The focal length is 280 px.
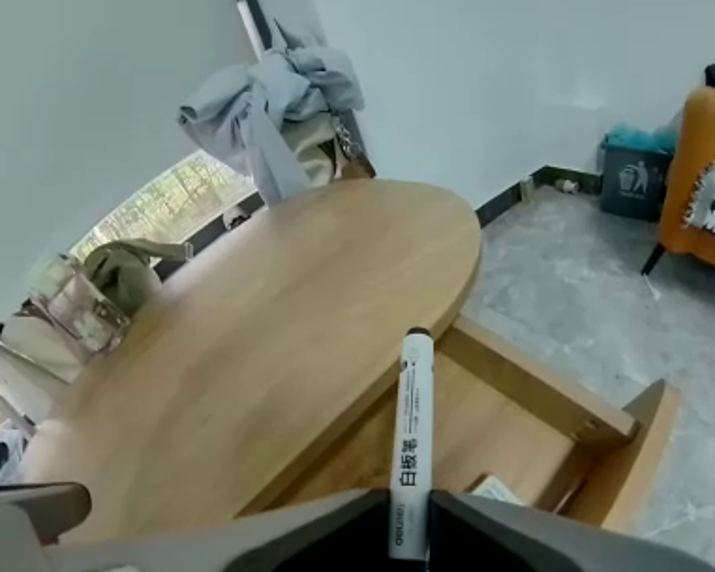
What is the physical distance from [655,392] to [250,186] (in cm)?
102.9

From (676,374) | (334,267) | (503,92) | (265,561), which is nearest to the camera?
(265,561)

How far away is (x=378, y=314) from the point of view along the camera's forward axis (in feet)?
0.676

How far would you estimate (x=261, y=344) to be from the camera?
0.774 feet

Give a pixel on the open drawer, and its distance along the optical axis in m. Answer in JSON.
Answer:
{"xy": [644, 443], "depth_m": 0.094}

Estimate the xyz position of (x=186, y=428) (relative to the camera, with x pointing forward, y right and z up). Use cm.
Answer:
(19.7, -14.2, -10.6)

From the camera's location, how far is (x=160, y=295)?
48.0cm

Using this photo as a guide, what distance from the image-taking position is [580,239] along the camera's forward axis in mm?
816

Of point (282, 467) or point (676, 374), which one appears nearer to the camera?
point (282, 467)

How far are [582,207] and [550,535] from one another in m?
1.323

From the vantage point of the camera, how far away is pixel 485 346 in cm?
20.0

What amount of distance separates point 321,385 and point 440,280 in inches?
4.51

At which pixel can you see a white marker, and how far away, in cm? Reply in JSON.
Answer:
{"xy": [415, 422], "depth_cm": 10.7}

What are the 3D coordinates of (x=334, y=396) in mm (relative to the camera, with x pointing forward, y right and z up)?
(164, -15, -66)

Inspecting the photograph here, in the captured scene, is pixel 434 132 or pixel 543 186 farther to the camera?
pixel 543 186

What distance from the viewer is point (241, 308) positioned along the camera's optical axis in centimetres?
30.0

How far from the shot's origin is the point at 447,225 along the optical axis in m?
0.265

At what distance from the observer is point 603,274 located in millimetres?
659
